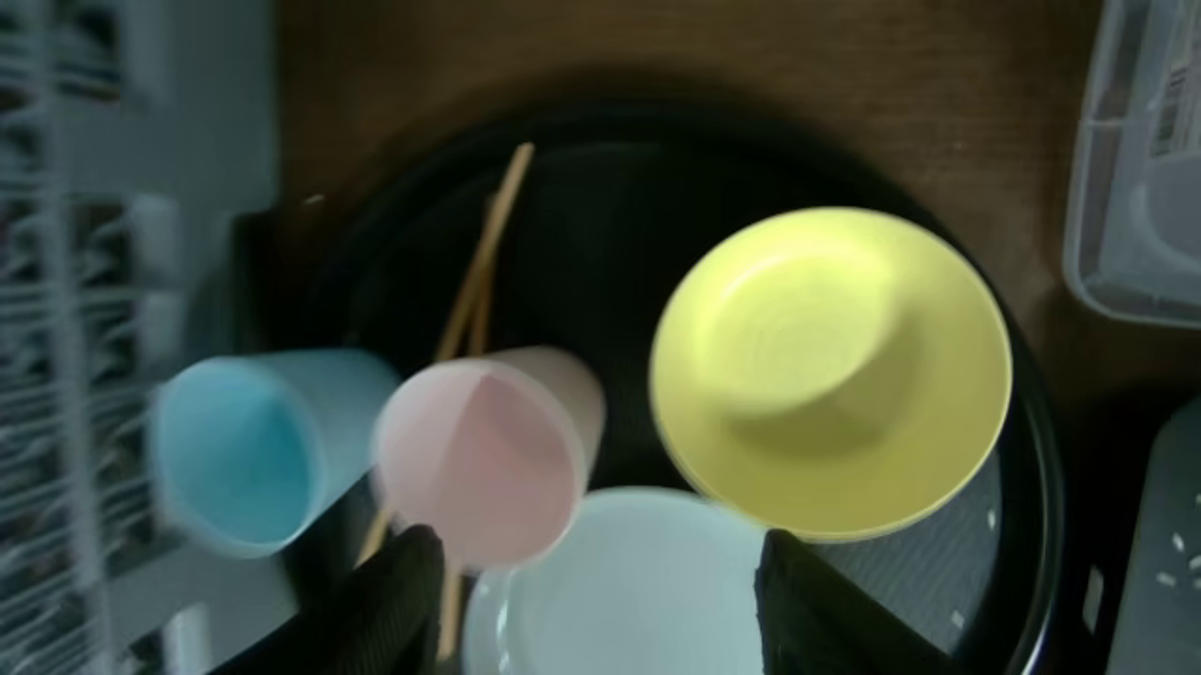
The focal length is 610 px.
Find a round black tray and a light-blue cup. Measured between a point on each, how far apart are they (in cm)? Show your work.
Round black tray: at (657, 177), depth ≈ 25.9 cm
Light-blue cup: at (265, 419), depth ≈ 25.9 cm
Gap in the image plane ≈ 19.7 cm
Depth gap = 25.9 − 25.9 = 0.0 cm
Straight-line distance = √(gap in the image plane² + depth gap²) = √(19.7² + 0.0²) = 19.7 cm
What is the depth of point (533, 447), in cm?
23.4
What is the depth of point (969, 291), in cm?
20.3
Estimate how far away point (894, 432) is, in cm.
24.5
